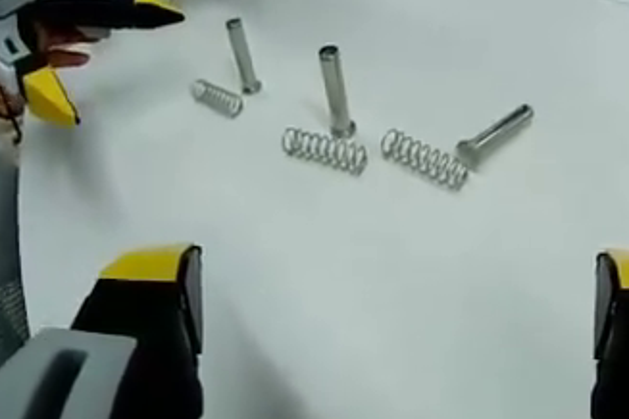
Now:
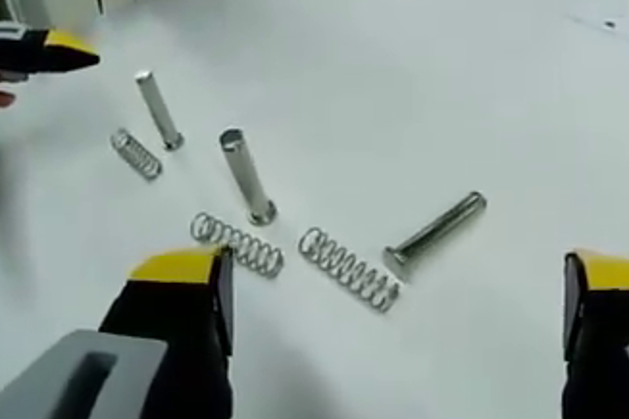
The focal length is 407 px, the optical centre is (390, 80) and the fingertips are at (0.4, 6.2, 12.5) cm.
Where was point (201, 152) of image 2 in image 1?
[280, 91]
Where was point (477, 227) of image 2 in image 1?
[528, 131]
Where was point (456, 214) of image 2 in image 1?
[512, 118]
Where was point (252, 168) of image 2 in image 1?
[342, 82]
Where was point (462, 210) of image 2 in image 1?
[517, 116]
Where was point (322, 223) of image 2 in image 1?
[398, 128]
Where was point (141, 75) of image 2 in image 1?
[231, 19]
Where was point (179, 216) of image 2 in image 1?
[266, 137]
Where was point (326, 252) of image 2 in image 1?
[405, 146]
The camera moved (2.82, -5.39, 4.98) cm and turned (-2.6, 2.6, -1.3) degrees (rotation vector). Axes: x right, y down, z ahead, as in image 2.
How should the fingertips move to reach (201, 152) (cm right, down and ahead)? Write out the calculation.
Same point in image 1: (280, 91)
Lens distortion: too large to triangulate
Estimated depth ~ 24.4 cm
Right of the camera ~ -12.5 cm
Down from the camera ~ 4.8 cm
Offset = (right, down, depth) - fingertips = (-12.5, 4.8, 24.4) - (0.4, 6.2, 12.5) = (-12.9, -1.4, 11.9) cm
Between the fingers? no
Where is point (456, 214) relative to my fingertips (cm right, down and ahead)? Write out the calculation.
Same point in image 1: (512, 118)
Lens distortion: small
Without the rotation = (512, 118) rotated by (2.6, -2.6, 1.3) degrees = (491, 102)
Shift in y = 102 - 214 = -112 px
Pixels from centre = 102 - 80 = 22 px
Depth = (focal length * move down - pixels from centre * move ahead) / shift = (407 * (-5.39) - 22 * 4.98) / (-112) = (-2193.73 - 109.56) / (-112) = -2303.29 / (-112) = 20.6 cm
Right of the camera ~ 3.5 cm
Down from the camera ~ 7.1 cm
Offset = (right, down, depth) - fingertips = (3.5, 7.1, 20.6) - (0.4, 6.2, 12.5) = (3.1, 0.9, 8.1) cm
Between the fingers? no
